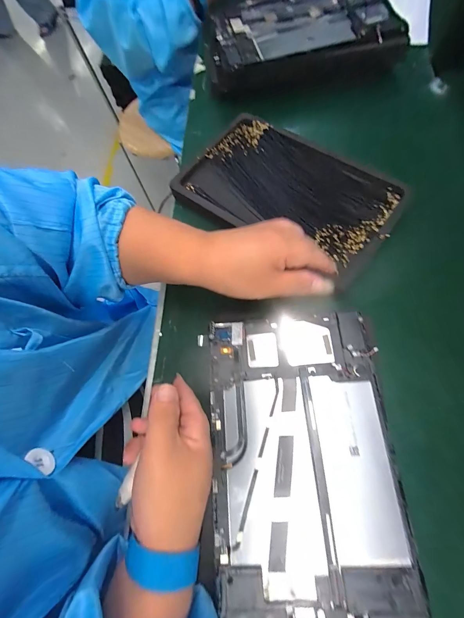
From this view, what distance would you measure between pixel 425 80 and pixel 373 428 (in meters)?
0.49

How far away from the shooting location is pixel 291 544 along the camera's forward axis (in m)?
0.22

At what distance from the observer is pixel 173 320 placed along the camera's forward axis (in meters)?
0.31

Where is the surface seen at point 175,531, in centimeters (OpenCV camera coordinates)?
(-3.7, 14.7, 18.6)

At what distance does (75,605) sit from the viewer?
0.17m

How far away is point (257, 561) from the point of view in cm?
21.5

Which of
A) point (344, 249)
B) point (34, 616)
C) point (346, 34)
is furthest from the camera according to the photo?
point (346, 34)

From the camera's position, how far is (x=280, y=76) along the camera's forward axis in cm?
38.2

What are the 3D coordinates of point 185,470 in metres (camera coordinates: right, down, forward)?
(-0.033, 0.114, 0.200)

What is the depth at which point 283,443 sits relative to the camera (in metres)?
0.24

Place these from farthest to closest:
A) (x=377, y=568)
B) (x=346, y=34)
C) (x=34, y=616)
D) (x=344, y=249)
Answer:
(x=346, y=34) > (x=344, y=249) > (x=377, y=568) > (x=34, y=616)

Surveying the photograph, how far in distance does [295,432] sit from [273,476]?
3.9cm

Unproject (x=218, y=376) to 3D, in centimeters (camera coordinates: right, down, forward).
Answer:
(-1.3, 6.4, 26.8)

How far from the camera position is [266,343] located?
0.906ft

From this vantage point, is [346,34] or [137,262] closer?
[137,262]

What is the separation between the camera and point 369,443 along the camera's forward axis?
0.24 metres

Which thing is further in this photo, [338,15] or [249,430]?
[338,15]

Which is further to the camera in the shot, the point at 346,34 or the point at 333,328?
the point at 346,34

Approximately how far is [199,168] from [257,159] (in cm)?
7.5

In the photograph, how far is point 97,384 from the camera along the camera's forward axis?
0.28 metres

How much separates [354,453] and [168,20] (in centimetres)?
69.0

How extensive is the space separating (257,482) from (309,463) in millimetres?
46

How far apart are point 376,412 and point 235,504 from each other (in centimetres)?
14.2
